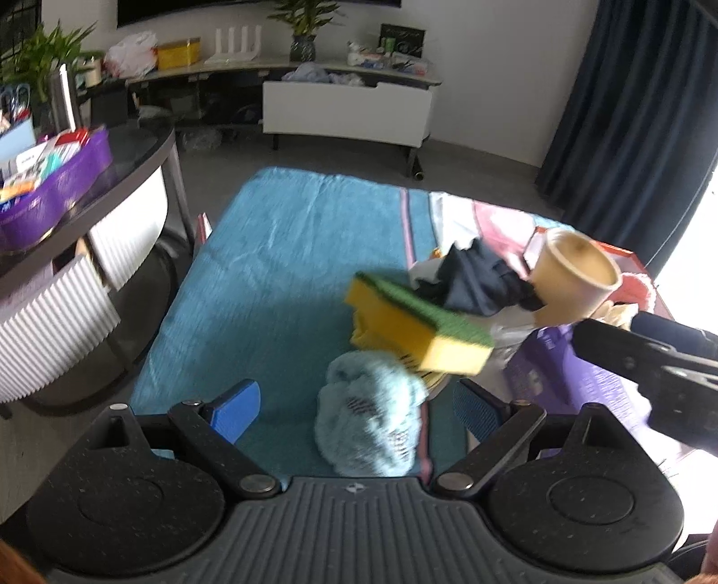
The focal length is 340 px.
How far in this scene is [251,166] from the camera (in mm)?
1237

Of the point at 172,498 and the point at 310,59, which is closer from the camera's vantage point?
the point at 172,498

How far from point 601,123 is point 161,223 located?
159.0 cm

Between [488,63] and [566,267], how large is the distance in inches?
58.69

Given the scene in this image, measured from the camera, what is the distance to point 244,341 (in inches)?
10.97

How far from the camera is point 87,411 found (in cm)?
52.1

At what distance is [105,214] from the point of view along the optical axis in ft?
1.121

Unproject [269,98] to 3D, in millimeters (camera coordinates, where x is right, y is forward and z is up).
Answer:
(-312, 971, 724)

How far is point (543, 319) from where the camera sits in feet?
0.910

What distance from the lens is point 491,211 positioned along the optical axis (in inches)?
18.54

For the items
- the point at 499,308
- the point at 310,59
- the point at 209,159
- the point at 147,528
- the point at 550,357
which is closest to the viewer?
the point at 147,528

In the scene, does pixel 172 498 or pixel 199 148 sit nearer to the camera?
pixel 172 498

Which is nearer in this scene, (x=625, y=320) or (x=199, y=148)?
(x=625, y=320)

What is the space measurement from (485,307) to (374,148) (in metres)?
1.416

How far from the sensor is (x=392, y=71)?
1009 millimetres

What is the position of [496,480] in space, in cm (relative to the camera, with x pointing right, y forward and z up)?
(3.0, 6.2, -3.7)

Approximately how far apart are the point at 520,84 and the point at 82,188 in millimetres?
1715

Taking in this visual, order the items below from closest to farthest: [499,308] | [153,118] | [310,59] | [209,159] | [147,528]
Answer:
1. [147,528]
2. [499,308]
3. [153,118]
4. [310,59]
5. [209,159]

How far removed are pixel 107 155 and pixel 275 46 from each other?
1.183 metres

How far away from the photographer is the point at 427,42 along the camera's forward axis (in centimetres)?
111.5

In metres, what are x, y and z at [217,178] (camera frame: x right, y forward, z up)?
(-0.549, 1.156, 0.502)

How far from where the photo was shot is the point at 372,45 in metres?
1.124

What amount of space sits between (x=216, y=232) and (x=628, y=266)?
2.004 feet
